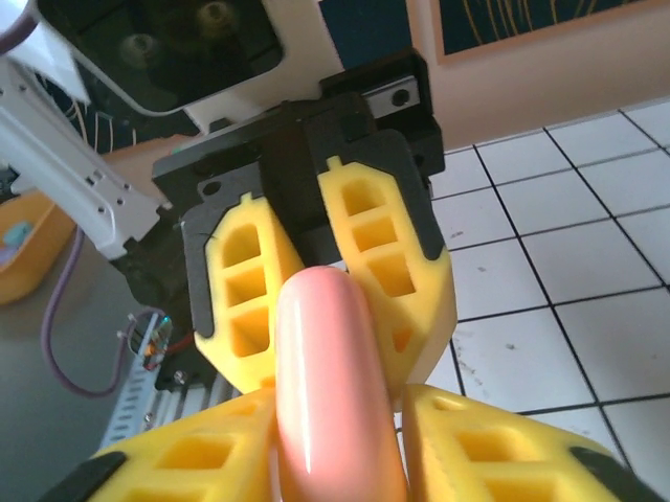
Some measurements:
Prompt: Estimate, in the real 3D scene, the distance from the surface at [23, 180] to the surface at [392, 390].
Response: roughly 1.019 metres

Prompt: please estimate depth for the surface at [254, 437]
Response: roughly 0.067 metres

Prompt: Out of the surface at [628, 29] and the surface at [37, 166], which one is the farther away?
Response: the surface at [628, 29]

Prompt: What's the z-distance of the surface at [563, 50] from the camera?
Response: roughly 0.595 metres

Prompt: Estimate how far from the lens the surface at [392, 390] is.
Response: roughly 0.091 metres

Prompt: Give the depth of the surface at [34, 460] relative to the camera.
Response: roughly 0.444 metres

